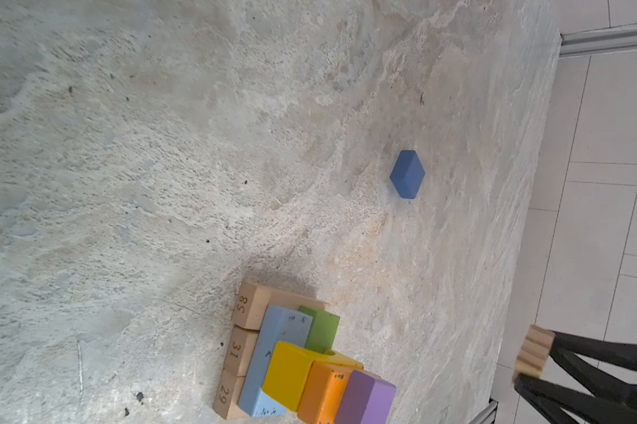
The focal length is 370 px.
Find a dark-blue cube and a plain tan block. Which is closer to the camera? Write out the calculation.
Dark-blue cube: pixel (408, 173), depth ≈ 33.2 cm
Plain tan block: pixel (230, 385), depth ≈ 22.2 cm
Depths: 22.2 < 33.2
Closer to the camera: plain tan block
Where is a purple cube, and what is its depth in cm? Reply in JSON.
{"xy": [367, 402], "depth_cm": 19.4}
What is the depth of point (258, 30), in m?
0.206
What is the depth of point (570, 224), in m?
0.779
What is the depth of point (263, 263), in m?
0.238
